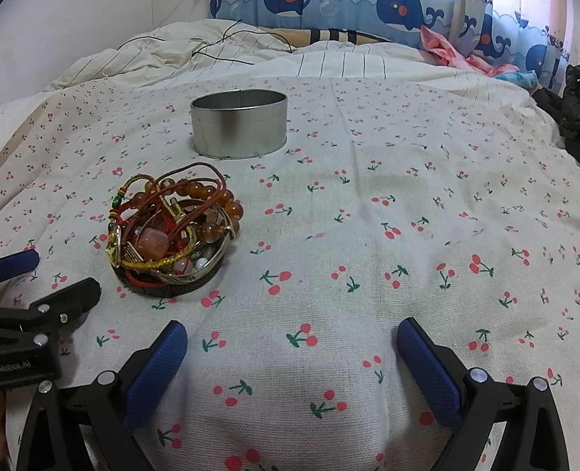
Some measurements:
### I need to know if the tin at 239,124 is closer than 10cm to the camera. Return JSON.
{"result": false}

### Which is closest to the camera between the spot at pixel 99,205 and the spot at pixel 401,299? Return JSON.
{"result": "spot at pixel 401,299"}

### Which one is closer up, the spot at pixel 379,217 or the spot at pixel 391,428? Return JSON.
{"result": "spot at pixel 391,428"}

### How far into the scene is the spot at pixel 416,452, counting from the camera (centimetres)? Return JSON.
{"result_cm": 5.8}

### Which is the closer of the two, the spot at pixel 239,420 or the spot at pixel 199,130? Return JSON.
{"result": "spot at pixel 239,420"}

